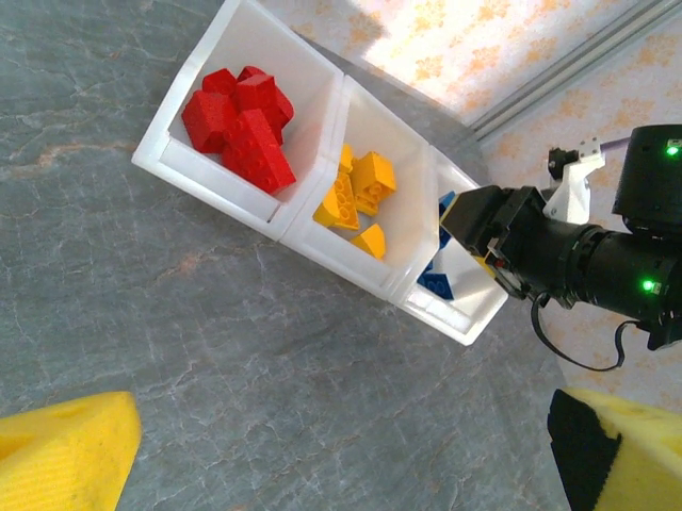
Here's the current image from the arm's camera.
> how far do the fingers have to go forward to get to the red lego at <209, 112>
28.1 centimetres
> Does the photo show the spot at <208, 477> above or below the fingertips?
Below
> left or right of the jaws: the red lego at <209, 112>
Left
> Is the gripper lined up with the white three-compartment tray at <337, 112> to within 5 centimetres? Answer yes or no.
Yes
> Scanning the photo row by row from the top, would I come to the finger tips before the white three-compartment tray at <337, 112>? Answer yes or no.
No
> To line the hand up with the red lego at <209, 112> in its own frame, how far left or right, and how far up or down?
Left 10.7 centimetres and up 3.0 centimetres
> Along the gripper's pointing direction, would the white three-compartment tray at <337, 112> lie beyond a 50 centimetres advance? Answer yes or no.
No
